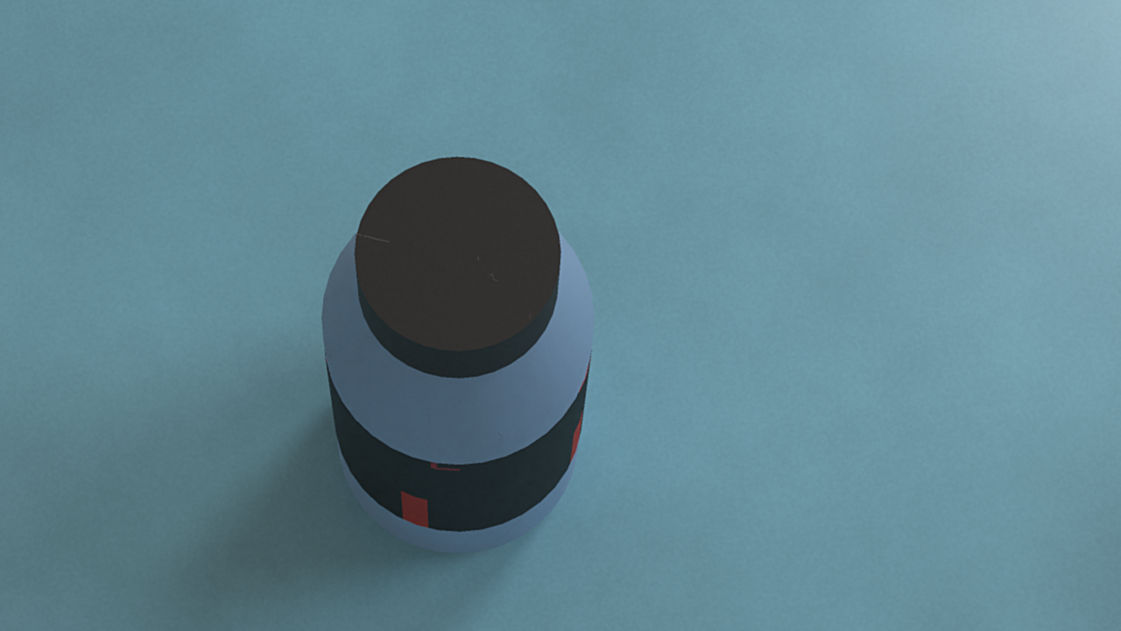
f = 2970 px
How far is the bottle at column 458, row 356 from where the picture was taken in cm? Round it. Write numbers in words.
Forty-three centimetres
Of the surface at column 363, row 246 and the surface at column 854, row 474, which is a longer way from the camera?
The surface at column 854, row 474
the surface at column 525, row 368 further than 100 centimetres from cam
No
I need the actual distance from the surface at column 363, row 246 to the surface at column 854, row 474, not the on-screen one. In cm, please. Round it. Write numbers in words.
Thirteen centimetres
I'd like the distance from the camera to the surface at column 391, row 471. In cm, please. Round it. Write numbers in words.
Forty-seven centimetres
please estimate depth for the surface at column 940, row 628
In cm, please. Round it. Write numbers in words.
Fifty-one centimetres
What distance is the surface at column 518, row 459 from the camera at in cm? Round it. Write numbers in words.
Forty-seven centimetres
